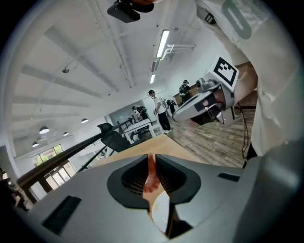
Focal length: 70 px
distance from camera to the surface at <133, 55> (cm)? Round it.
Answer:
The depth is 241 centimeters.
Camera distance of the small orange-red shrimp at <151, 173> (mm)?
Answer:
Estimated at 97 millimeters.
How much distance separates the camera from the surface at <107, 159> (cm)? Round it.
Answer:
About 61 centimeters from the camera.
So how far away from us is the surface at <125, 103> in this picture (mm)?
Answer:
Roughly 5511 millimeters.
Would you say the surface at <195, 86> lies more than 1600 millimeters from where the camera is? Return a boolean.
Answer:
True
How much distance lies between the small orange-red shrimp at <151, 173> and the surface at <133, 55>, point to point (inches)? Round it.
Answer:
roughly 147 inches
